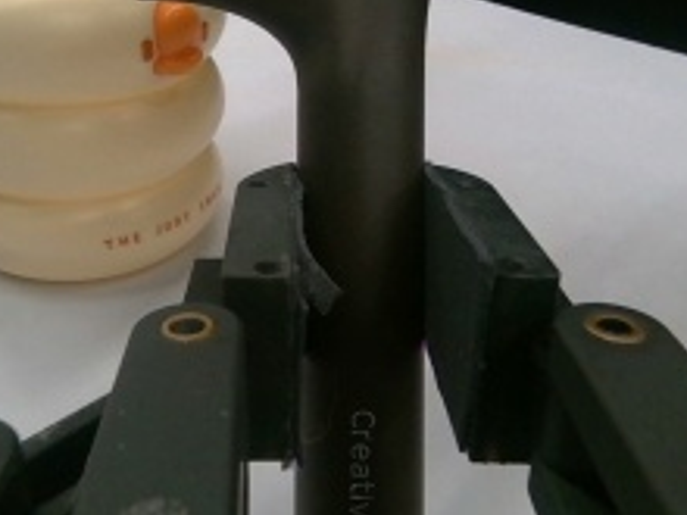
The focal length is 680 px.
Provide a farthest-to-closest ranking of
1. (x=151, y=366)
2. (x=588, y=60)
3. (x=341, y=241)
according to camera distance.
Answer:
(x=588, y=60)
(x=341, y=241)
(x=151, y=366)

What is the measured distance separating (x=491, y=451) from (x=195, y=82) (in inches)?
6.31

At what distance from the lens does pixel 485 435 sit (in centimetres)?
8.4

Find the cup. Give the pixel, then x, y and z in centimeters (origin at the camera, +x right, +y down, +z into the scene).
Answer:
(51, 107), at (-8.4, -4.3, 18.6)

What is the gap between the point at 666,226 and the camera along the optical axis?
29.6cm

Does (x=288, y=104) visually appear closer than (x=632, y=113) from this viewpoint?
Yes

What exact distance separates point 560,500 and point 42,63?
0.162 metres

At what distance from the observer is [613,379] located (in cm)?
6.6

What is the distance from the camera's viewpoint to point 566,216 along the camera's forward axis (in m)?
0.294

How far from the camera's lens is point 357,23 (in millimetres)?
84

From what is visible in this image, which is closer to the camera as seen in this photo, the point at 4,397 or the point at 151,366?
the point at 151,366

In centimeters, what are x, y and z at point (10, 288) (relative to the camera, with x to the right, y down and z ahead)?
(-11.1, 1.0, 21.9)

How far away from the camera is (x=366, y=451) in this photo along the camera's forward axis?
0.090 metres

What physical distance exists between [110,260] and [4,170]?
4.3 centimetres

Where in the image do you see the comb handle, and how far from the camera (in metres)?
(357, 154), 0.085 metres

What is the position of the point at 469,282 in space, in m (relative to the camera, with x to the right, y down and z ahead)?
(0.014, 0.003, 0.079)

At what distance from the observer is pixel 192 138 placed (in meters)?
0.213

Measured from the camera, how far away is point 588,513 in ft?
0.233
